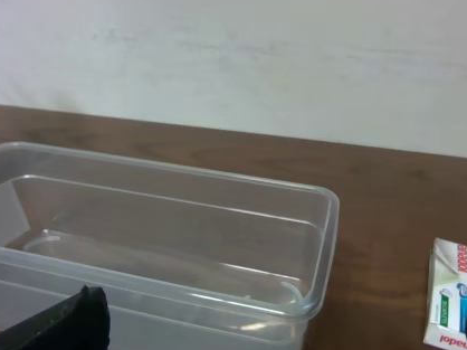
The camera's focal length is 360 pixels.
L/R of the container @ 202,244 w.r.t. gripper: left
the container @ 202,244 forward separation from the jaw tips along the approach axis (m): 0.22
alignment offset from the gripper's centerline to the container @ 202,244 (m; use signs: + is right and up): -0.08, -0.12
